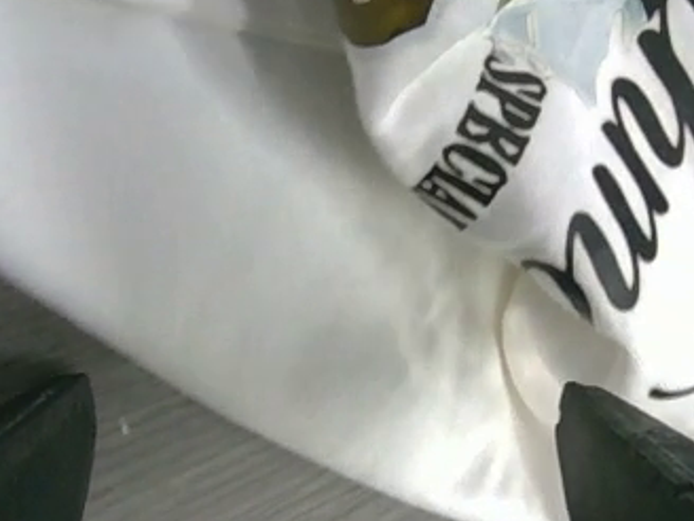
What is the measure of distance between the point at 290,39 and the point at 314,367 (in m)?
0.057

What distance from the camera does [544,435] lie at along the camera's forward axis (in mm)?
191

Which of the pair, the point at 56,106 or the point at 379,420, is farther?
the point at 379,420

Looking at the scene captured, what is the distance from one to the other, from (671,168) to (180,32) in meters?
0.079

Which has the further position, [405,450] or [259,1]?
[405,450]

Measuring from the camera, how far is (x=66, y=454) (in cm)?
13.8

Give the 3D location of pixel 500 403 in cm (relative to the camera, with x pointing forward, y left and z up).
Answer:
(18.8, -3.2, -3.0)

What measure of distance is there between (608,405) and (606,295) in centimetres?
1.7

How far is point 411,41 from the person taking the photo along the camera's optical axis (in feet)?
0.395

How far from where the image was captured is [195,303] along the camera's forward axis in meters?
0.148

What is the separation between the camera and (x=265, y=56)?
0.494ft

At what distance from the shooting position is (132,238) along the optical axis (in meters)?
0.138

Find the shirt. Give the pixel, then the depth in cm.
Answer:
[140, 185], 13.7 cm

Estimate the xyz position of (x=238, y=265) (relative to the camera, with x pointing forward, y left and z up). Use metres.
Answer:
(0.152, 0.018, -0.001)

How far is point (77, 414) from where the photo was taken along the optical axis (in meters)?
0.145

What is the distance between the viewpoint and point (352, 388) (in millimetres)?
170

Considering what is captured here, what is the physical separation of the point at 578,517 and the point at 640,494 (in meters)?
0.029

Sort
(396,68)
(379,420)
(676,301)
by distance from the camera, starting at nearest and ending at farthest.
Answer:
(396,68), (676,301), (379,420)
